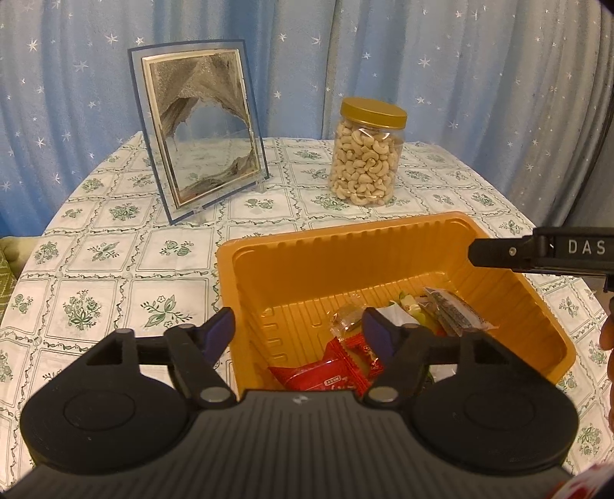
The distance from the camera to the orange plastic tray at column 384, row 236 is 0.259 m.
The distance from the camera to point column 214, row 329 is 0.113 m.
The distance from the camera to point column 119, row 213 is 0.344 m.
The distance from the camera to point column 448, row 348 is 0.081 m.
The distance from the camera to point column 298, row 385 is 0.174 m.
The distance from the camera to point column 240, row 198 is 0.394 m.
